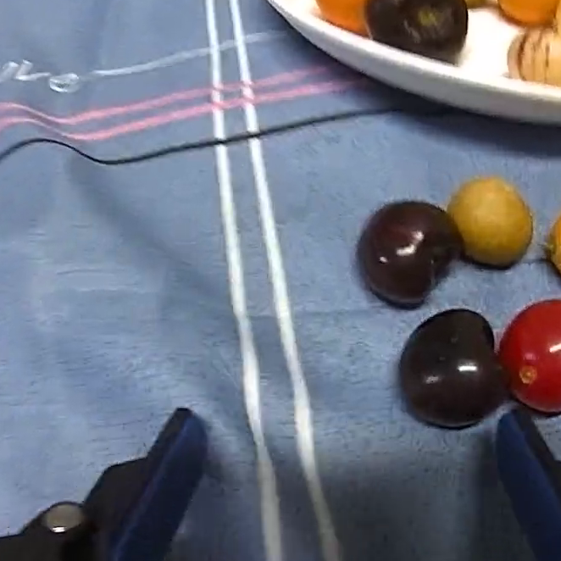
Q1. Looking at a transparency of this image from the side where it reads correctly, is the dark purple fruit at column 412, row 241 to the left or right?
A1. right

Q2. If a scanner read the photo column by column starting from the left, which would it reach first: the red fruit at column 552, row 351 or the dark purple fruit at column 412, row 241?
A2. the dark purple fruit

Q3. If the arm reached for the image centre instead of the red fruit at column 552, row 351, which way would it be off from the red fruit at column 552, row 351, right or left?
A3. left

Q4. If the photo were a map with north at the top, would the dark purple fruit at column 412, row 241 be north of the red fruit at column 552, row 351?
A4. yes

Q5. If the image were rotated 180 degrees, which side would the white oval plate at column 477, row 83 be on, right or left?
A5. left

